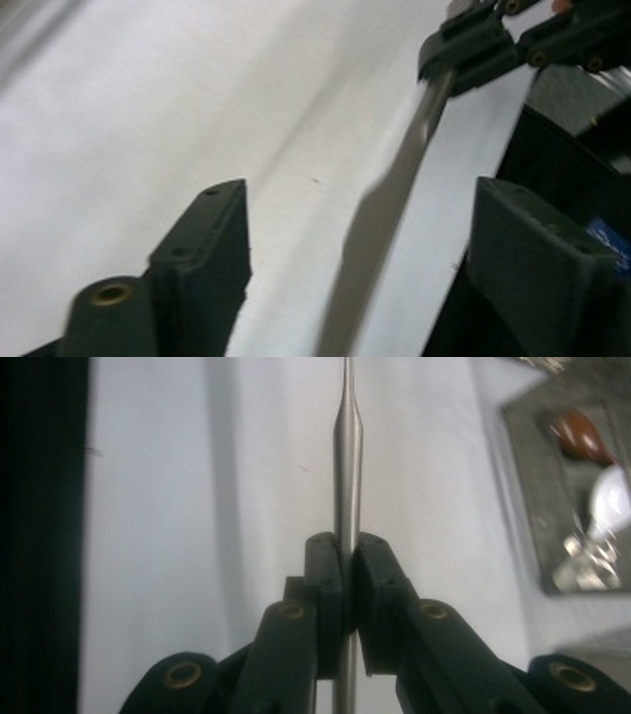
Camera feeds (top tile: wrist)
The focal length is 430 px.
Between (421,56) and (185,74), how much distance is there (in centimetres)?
12.0

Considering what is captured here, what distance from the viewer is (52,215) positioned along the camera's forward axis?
195 mm

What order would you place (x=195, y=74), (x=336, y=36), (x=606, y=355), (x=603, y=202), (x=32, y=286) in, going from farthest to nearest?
(x=603, y=202) → (x=336, y=36) → (x=195, y=74) → (x=32, y=286) → (x=606, y=355)

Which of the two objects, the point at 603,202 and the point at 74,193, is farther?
the point at 603,202

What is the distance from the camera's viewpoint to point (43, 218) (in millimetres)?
194

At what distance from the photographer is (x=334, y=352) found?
0.213m

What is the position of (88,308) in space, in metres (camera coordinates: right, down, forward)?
(-0.033, 0.019, 0.064)

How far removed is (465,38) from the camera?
0.577 feet

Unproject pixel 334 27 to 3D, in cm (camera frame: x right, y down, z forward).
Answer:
(1.1, -9.0, 25.6)

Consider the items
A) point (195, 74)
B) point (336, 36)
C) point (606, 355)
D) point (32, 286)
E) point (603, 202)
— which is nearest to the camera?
point (606, 355)

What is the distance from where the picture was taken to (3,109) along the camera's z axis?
7.87 inches

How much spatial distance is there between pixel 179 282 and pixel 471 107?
24.2cm

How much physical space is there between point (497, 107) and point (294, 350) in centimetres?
19.3

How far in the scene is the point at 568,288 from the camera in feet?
0.225

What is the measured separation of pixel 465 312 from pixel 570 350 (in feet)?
0.643

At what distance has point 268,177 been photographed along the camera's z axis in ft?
0.739

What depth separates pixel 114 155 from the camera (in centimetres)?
20.8

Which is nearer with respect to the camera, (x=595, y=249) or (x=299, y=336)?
(x=595, y=249)

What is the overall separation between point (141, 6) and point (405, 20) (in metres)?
0.155

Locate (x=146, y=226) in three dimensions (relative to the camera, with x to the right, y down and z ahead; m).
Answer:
(-0.080, 0.023, 0.204)

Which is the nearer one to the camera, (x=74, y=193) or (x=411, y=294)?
(x=74, y=193)

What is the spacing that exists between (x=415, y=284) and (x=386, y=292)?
18 mm

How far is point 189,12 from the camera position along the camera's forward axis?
235 millimetres
